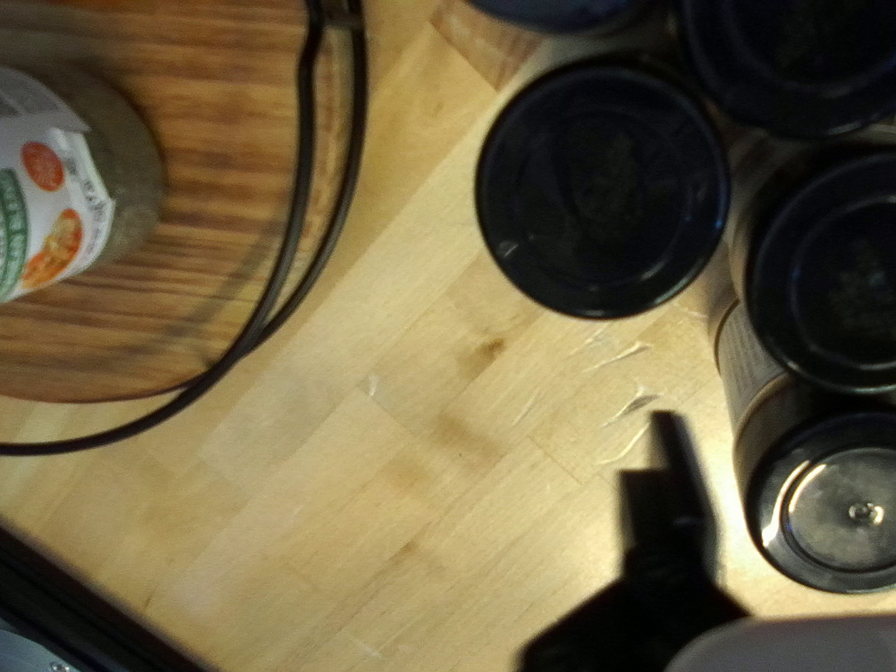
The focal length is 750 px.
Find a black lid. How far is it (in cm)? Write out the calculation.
Location: (605, 186)
Opposite edges: (602, 63), (602, 318)
Size in the image = 318 - 63 = 255 px
Real size ~ 4.3 cm
Distance from the camera = focal length * real size / size in the image = 750 * 4.3 / 255 = 12.6 cm
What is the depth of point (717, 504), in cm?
27.5
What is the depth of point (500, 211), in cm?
13.1
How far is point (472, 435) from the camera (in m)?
0.27
